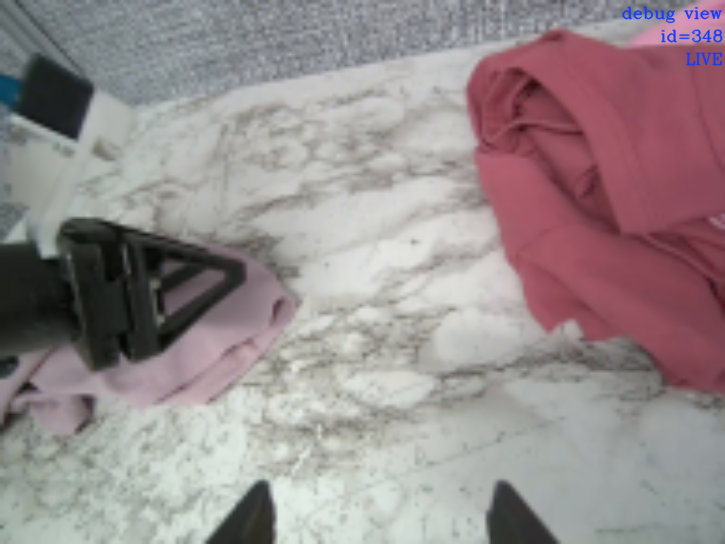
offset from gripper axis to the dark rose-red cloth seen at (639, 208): right by 142 mm; up by 37 mm
